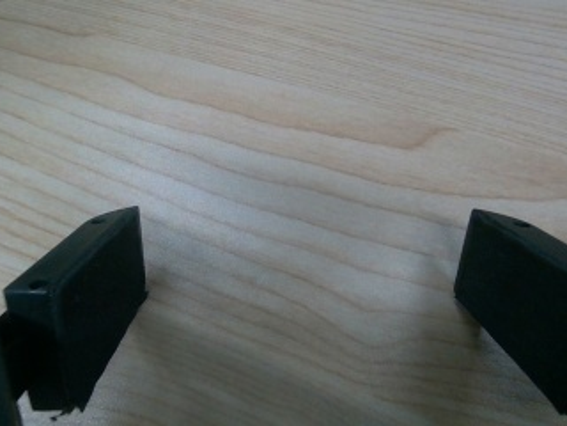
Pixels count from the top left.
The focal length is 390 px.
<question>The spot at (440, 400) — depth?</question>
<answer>~8.9 centimeters</answer>
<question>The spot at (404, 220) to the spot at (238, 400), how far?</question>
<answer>~6.4 centimeters</answer>
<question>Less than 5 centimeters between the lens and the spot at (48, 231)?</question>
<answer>no</answer>
